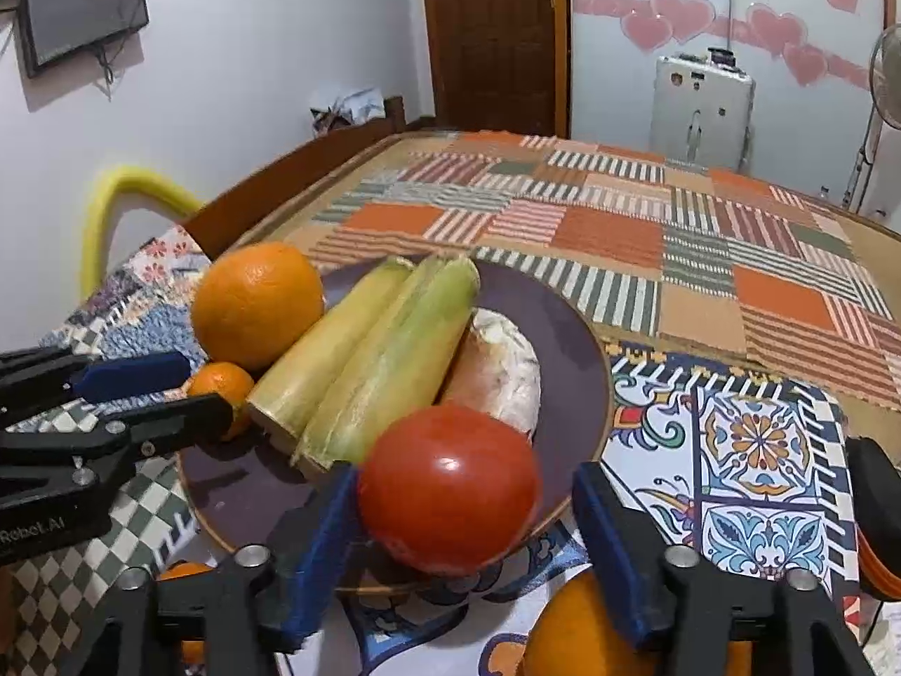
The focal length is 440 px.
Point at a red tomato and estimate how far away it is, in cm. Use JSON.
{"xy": [450, 481], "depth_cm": 9.7}
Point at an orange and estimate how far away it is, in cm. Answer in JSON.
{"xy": [259, 297], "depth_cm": 16.7}
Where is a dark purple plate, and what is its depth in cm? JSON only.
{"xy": [239, 484], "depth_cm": 15.7}
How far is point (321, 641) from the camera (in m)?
0.12
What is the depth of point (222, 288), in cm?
16.8
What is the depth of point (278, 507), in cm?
15.1
